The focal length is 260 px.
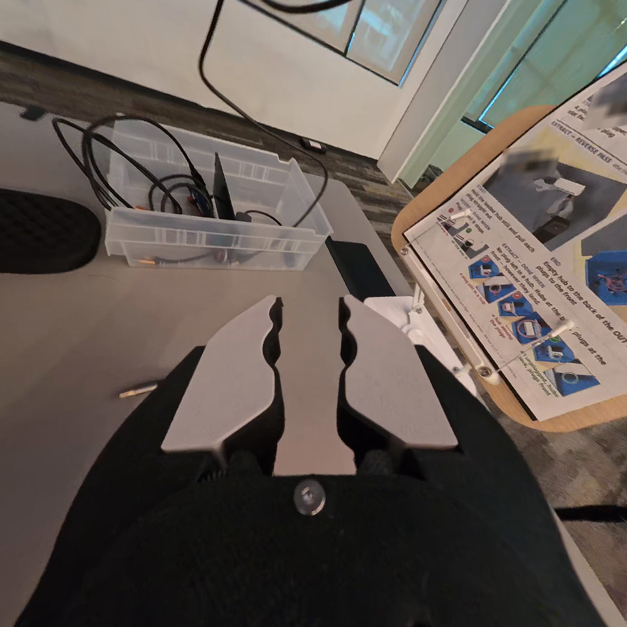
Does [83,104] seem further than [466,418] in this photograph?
Yes

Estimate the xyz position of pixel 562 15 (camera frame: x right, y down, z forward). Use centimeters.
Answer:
(258.8, -310.1, 273.7)

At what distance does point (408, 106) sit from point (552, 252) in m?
3.502

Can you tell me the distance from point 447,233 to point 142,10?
2.711 meters

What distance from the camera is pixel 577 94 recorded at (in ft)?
0.965

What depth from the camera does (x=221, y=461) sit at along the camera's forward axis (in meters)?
0.064

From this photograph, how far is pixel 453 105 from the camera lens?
2.783 meters

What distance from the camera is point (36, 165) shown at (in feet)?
1.289

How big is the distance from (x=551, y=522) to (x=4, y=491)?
0.340 meters

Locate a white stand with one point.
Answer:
(390, 308)

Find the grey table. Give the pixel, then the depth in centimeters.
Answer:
(102,339), 29.3 centimeters

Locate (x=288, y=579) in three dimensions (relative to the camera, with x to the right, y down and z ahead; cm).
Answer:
(-0.4, 4.1, 4.1)

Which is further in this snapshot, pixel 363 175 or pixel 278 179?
pixel 363 175

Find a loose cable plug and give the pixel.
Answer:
(137,390)

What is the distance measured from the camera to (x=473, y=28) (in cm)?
228.8

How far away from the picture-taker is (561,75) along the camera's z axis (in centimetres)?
329.9

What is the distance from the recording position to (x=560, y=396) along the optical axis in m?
0.262

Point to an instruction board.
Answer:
(542, 288)

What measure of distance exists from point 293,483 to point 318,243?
1.318 feet

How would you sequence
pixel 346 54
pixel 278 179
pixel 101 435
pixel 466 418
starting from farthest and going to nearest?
1. pixel 346 54
2. pixel 278 179
3. pixel 101 435
4. pixel 466 418

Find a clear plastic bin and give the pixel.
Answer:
(217, 237)

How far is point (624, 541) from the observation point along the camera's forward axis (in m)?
1.331
